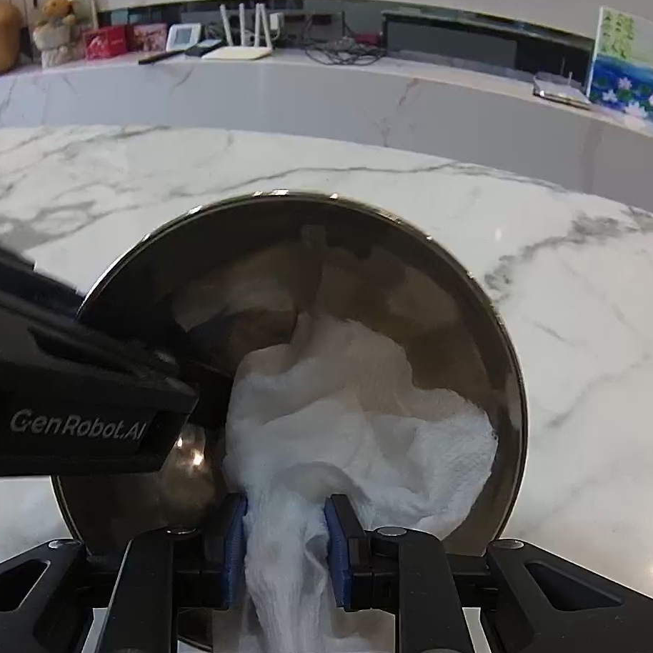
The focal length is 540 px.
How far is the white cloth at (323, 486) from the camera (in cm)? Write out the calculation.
Physical span ≈ 6.6 cm
Opposite edges: (231, 481), (477, 495)
Span in pixels = √((477 - 231)² + (495 - 481)²) = 246 px
Depth = focal length · physical span / span in pixels = 540 · 6.6 / 246 = 14.5 cm
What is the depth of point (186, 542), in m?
0.10
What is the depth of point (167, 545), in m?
0.09
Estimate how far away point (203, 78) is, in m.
1.41
